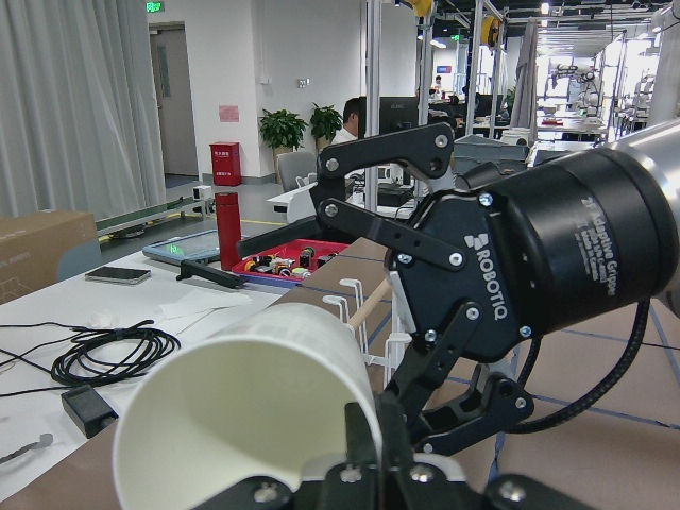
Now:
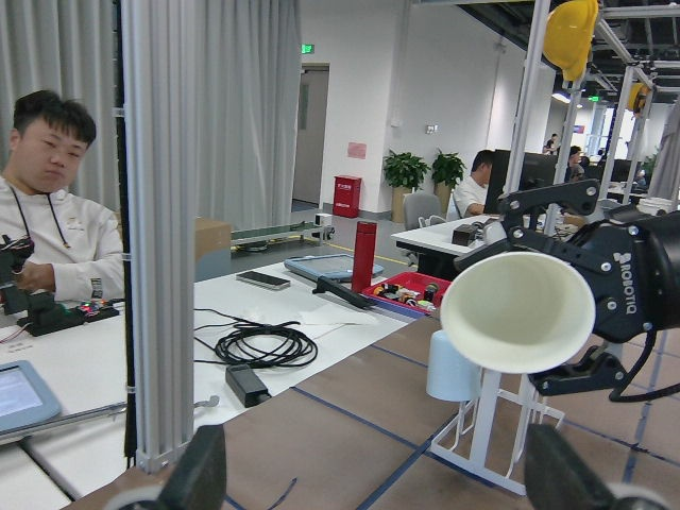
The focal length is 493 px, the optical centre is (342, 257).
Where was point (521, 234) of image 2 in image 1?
moved
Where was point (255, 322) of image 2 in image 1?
[104, 328]
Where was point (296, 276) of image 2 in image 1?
[158, 264]
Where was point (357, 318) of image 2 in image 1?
[228, 300]
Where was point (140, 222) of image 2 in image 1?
out of view
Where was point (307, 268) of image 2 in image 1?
[169, 252]
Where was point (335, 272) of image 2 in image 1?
[201, 252]
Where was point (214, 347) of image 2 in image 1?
[50, 370]
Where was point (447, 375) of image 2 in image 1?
hidden
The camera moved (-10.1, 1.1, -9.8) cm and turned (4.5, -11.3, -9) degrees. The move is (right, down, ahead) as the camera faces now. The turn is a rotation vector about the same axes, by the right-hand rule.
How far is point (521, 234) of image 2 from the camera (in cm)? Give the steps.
Match in image 1: it moved, so can't triangulate
Depth ≈ 34.0 cm
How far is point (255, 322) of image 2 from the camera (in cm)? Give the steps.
Match in image 1: (104, 328)
Lens distortion: small
Corrected for the turn = (104, 328) rotated by (-4.5, 11.3, 9) degrees = (202, 333)
Parallax in x = 202 - 255 = -53 px
Pixels from centre = 202 - 342 = -140 px
Depth = (focal length * move right - pixels from centre * move ahead) / parallax = (493 * (-10.1) - (-140) * (-9.8)) / (-53) = (-4979.3 - 1372) / (-53) = -6351.3 / (-53) = 119.8 cm
